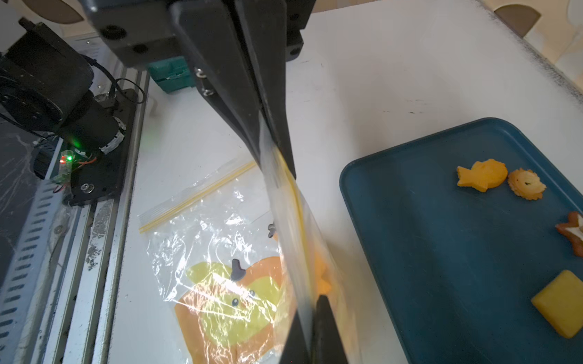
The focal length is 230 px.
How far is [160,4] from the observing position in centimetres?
9.0

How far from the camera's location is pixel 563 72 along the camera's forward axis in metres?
0.356

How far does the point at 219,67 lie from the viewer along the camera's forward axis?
0.102 metres

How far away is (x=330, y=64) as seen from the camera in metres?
0.422

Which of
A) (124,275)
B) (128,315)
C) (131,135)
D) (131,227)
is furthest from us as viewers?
(131,135)

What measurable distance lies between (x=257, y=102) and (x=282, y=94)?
0.013m

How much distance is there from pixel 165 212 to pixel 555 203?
489 millimetres

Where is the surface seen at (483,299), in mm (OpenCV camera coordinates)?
(196, 113, 226)

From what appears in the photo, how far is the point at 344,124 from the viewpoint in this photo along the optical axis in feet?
1.166

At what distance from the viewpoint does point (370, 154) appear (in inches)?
12.40

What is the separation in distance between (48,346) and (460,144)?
536 millimetres

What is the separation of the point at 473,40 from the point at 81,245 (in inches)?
27.41

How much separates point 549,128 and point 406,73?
21.9 cm

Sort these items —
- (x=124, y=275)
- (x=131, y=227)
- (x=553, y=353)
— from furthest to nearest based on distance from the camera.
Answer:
(x=131, y=227), (x=124, y=275), (x=553, y=353)

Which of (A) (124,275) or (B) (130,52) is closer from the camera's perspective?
(B) (130,52)

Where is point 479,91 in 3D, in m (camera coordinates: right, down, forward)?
(0.307, -0.138, 0.357)

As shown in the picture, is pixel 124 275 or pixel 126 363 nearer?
pixel 126 363

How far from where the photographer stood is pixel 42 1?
0.526m

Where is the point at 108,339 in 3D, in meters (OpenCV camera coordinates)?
(-0.194, 0.157, 0.267)

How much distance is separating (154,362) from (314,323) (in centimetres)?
25.4

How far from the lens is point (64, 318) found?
0.280 meters

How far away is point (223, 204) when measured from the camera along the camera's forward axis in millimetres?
319
